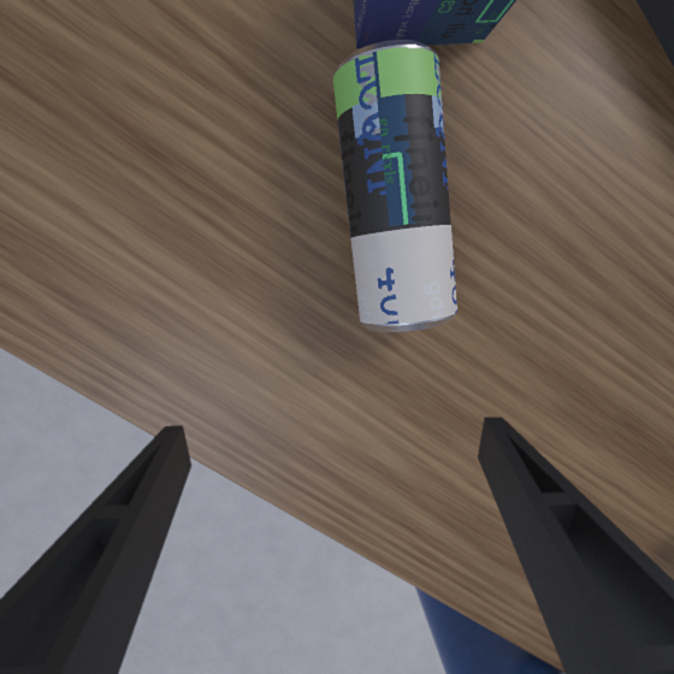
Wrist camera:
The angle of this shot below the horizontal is 80°.
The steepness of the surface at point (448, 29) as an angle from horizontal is 90°.
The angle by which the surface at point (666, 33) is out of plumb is 0°.
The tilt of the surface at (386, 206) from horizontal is 24°.
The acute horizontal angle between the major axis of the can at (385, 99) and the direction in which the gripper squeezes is 84°.
